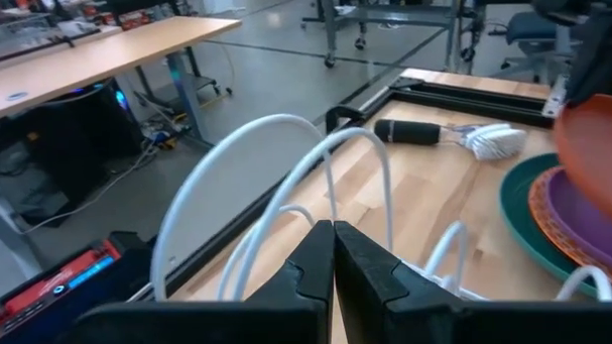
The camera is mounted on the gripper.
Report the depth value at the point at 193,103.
About 2148 mm from the camera.

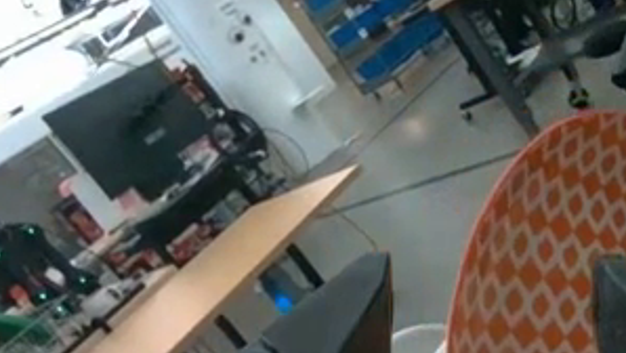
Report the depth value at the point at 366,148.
About 5744 mm from the camera.

